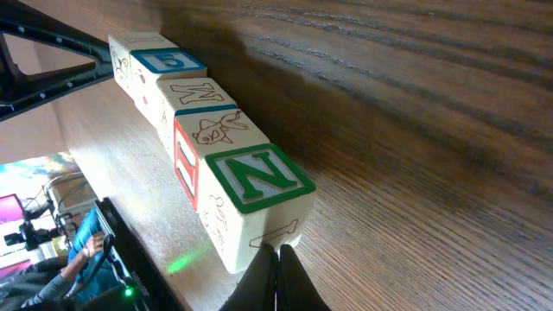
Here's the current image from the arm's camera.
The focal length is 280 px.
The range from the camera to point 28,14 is 0.15m.
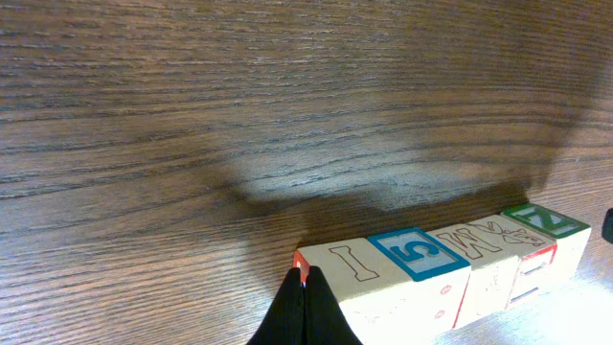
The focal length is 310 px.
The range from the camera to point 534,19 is 0.13m.
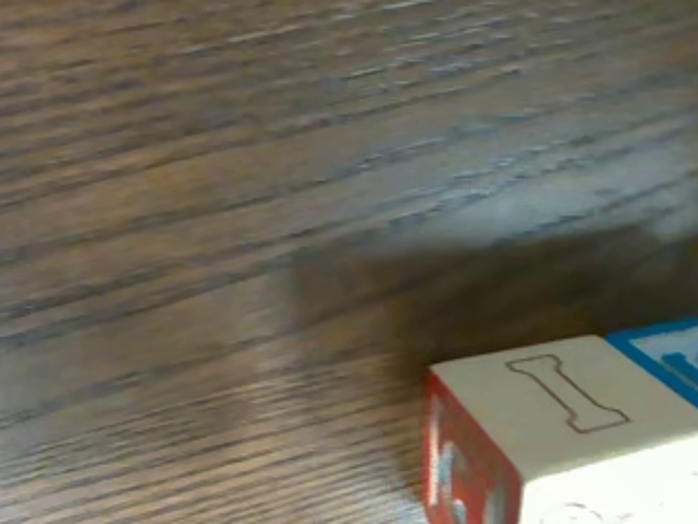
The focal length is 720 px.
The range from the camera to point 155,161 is 0.09m.
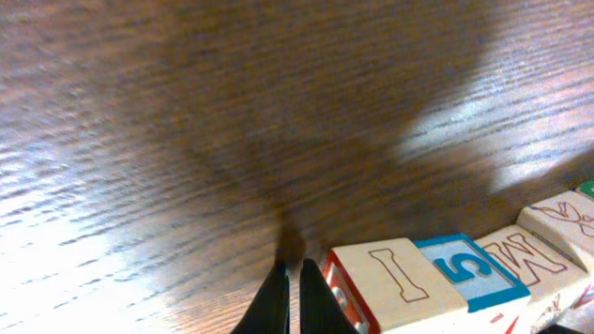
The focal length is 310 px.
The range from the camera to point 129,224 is 0.07m.
